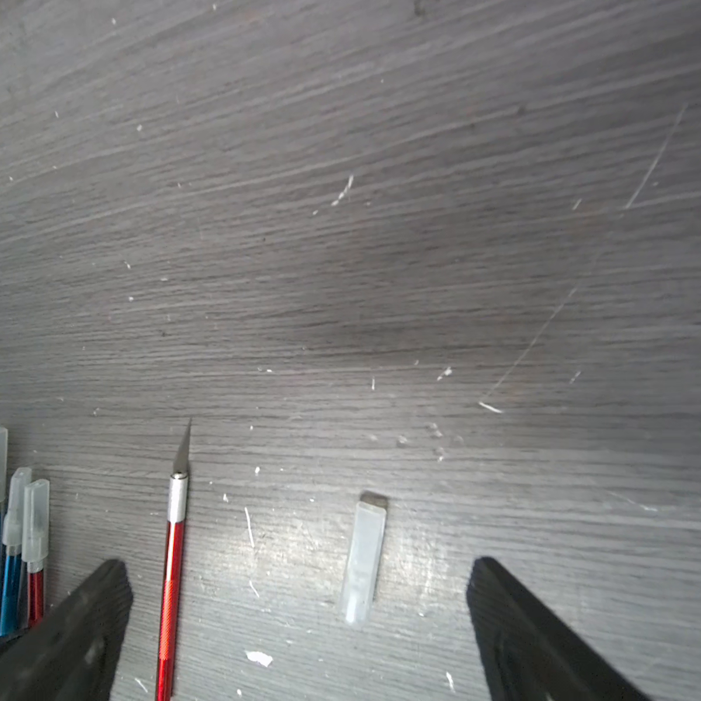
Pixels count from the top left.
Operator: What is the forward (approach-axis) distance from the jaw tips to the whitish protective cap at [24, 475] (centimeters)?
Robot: approximately 11.0 centimeters
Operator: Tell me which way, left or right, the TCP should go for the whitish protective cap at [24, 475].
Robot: left
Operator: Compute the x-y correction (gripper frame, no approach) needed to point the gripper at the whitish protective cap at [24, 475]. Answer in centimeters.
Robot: 16.6 centimeters left, 7.3 centimeters down
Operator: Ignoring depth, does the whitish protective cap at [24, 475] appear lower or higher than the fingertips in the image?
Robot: higher
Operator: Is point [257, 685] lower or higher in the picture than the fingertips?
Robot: lower
